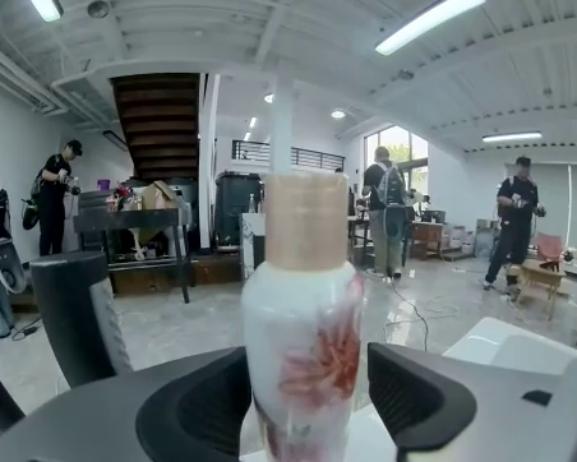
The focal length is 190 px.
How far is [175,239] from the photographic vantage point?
159.1 cm

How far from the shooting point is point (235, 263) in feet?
7.317

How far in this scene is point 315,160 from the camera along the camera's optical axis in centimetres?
827.5

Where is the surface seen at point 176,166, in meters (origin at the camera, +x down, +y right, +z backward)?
(-1.218, -2.058, -3.346)

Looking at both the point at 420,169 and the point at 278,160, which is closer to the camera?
the point at 278,160

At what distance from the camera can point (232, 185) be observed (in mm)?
2363

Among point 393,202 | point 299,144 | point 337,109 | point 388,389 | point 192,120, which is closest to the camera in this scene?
point 388,389

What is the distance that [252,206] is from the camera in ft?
7.117

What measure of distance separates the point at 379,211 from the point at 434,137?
3084 millimetres

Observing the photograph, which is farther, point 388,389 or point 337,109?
point 337,109

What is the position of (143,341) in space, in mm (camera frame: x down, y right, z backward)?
(693, -993, -1016)

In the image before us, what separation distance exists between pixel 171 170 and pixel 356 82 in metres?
3.513

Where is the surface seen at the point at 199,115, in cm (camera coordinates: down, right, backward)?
(-182.6, -140.3, -277.1)

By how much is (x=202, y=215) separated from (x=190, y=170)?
6.044 feet

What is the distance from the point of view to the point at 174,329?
1191 millimetres

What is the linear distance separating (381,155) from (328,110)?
5746 mm

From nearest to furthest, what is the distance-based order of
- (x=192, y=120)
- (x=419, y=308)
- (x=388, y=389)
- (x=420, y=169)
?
1. (x=388, y=389)
2. (x=419, y=308)
3. (x=192, y=120)
4. (x=420, y=169)

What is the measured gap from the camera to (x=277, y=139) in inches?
90.19

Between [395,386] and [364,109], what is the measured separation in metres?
3.691

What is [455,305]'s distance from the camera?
1359mm

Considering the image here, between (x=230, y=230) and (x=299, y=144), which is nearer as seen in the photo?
(x=230, y=230)

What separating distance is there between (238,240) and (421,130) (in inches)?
163.90

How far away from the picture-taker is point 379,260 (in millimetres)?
2429
